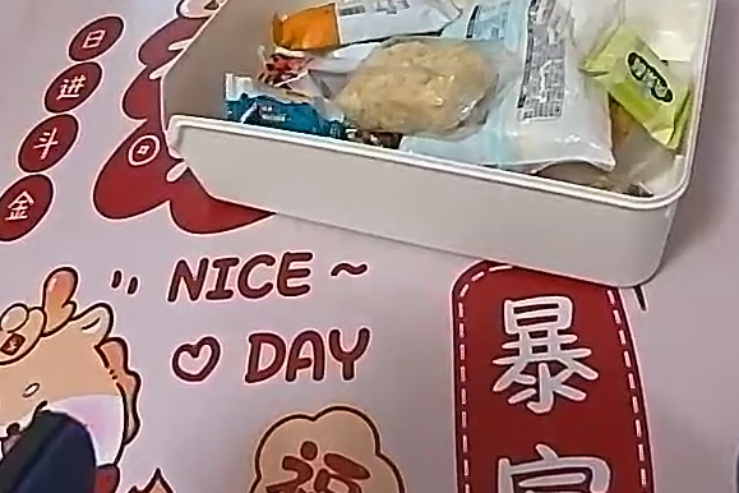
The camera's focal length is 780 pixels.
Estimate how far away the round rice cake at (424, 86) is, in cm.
47.4
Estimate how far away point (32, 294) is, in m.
0.479
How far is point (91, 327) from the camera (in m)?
0.455
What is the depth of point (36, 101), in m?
0.622
